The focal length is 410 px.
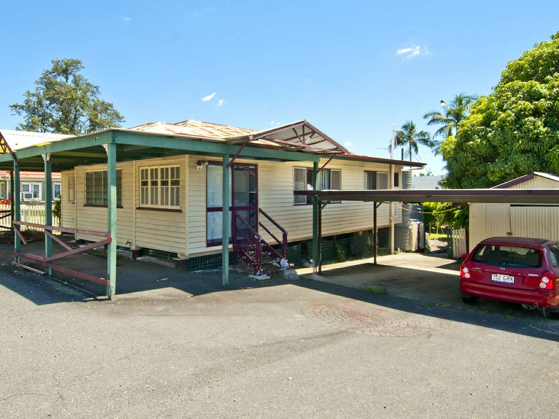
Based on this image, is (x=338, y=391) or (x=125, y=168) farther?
(x=125, y=168)

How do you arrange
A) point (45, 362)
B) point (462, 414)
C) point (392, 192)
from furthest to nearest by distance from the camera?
point (392, 192)
point (45, 362)
point (462, 414)

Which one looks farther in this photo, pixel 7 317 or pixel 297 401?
pixel 7 317

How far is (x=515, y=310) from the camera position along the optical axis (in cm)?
788

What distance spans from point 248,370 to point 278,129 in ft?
17.7

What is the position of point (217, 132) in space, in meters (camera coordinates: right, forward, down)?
(-1.62, 10.83, -2.03)

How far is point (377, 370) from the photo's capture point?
4.81m

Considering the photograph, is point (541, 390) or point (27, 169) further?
point (27, 169)

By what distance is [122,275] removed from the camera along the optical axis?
9.80m

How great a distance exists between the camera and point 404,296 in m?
9.14

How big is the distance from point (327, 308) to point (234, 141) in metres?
3.88

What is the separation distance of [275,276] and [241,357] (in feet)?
18.4

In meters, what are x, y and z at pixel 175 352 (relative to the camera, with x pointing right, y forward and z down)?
(-1.30, 5.13, 1.78)

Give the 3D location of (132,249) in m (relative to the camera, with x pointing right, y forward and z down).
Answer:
(-4.32, 12.06, 1.16)

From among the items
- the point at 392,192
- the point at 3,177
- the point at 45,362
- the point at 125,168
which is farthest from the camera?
the point at 3,177

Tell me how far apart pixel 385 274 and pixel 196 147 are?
663 cm

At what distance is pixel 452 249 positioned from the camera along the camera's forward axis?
53.8 ft

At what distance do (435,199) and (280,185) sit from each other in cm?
523

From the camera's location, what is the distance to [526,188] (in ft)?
39.8

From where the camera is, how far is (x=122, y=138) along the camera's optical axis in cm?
745

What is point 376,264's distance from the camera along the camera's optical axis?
13772 millimetres

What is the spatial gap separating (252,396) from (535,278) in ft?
18.1

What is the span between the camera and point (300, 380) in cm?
447
